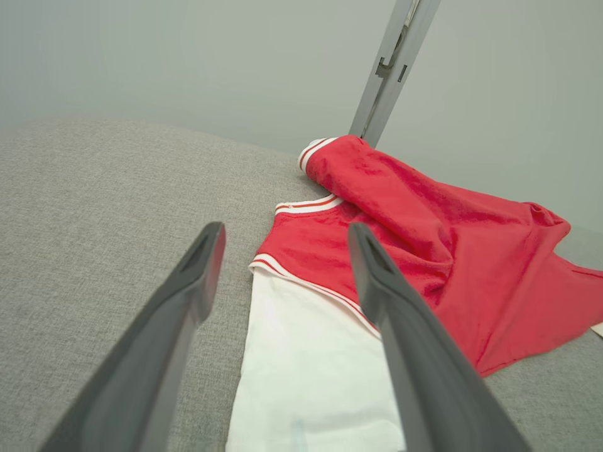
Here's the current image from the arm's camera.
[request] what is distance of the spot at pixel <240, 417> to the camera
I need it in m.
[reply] Estimated at 0.162 m.
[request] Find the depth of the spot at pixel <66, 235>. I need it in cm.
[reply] I'd say 21.4 cm.
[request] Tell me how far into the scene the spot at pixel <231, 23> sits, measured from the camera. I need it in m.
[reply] I'd say 0.590 m.
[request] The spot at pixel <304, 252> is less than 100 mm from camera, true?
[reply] No
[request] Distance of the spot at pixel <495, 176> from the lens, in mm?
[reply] It's about 815 mm away.
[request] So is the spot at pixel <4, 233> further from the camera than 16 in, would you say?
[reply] No
